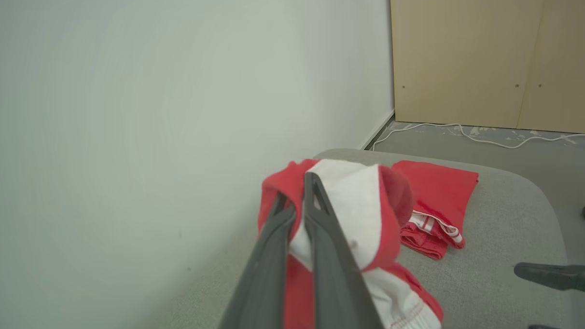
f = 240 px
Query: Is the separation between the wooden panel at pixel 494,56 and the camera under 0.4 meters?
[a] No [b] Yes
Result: [a]
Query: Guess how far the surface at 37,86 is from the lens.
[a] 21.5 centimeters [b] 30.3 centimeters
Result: [b]
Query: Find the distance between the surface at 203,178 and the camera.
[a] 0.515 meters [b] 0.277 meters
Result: [a]
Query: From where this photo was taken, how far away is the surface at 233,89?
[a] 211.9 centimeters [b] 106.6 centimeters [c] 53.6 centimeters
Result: [c]
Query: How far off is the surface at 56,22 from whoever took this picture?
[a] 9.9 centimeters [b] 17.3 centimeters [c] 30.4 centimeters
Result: [c]
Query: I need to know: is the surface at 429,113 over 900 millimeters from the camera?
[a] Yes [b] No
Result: [a]
